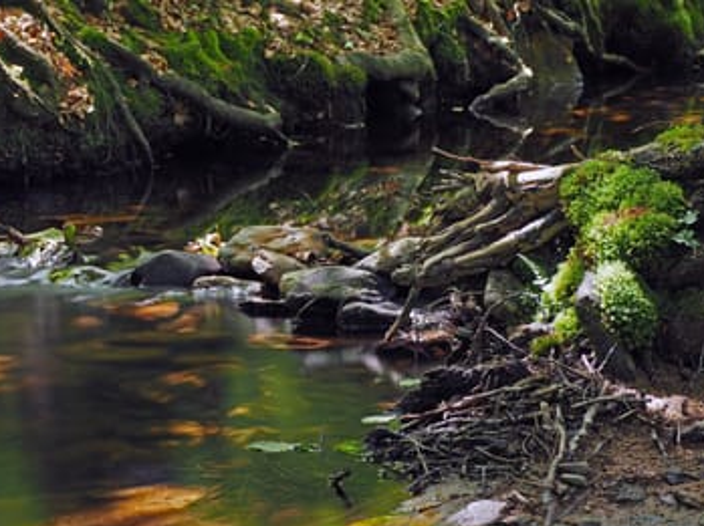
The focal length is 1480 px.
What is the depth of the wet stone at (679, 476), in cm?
695.3
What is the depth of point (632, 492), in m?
6.848
